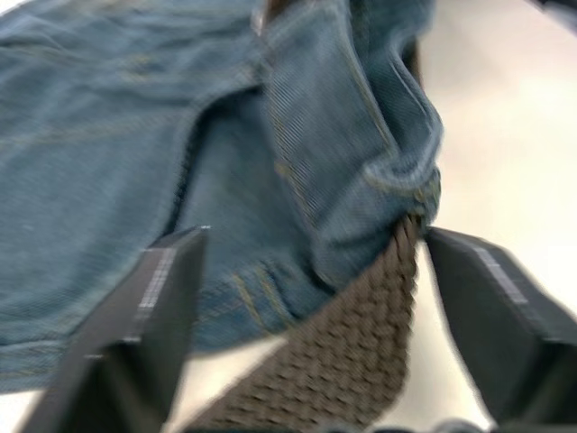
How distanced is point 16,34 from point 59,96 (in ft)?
0.46

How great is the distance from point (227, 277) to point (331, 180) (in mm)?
57

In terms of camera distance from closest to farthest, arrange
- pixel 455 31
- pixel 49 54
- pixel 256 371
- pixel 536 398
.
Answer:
pixel 536 398
pixel 256 371
pixel 455 31
pixel 49 54

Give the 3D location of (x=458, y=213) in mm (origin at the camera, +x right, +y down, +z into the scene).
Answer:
(66, 0, 138)

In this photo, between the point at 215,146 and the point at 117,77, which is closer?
the point at 215,146

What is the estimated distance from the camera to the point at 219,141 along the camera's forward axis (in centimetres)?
19.2

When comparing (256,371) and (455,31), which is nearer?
(256,371)

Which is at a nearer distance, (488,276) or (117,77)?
(488,276)

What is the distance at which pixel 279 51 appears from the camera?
0.493ft

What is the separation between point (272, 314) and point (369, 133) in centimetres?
7.2

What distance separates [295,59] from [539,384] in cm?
13.0

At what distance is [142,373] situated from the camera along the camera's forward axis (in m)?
0.06

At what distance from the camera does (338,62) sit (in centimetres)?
12.8

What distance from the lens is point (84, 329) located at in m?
0.06

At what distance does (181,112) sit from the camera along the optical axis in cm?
21.0

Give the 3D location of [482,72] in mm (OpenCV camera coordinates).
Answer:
(106, -76, 192)

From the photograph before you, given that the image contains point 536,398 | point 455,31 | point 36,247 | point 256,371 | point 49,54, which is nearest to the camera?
point 536,398

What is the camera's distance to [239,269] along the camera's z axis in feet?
0.47

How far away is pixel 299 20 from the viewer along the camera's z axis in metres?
0.15

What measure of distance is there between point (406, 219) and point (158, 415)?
0.241 feet

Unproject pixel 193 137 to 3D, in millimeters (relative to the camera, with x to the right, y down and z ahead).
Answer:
(-52, -41, 196)

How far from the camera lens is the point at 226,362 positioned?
12.9cm
